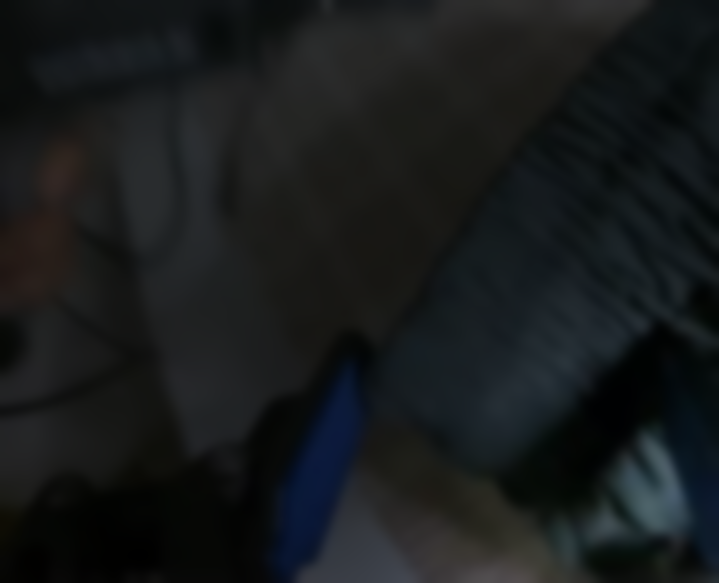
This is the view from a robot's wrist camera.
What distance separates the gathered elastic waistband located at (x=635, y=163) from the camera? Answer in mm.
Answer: Approximately 101 mm
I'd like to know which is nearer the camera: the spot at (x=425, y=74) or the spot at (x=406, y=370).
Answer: The spot at (x=406, y=370)
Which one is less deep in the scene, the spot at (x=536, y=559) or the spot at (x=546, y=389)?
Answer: The spot at (x=546, y=389)
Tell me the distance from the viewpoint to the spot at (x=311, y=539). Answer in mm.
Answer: Approximately 86 mm
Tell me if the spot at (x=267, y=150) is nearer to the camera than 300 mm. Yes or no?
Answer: Yes
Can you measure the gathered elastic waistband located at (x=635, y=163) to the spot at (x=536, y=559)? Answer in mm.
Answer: Approximately 114 mm
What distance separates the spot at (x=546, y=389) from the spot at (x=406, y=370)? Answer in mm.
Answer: Approximately 27 mm
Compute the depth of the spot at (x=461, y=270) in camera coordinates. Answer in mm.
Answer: Approximately 114 mm
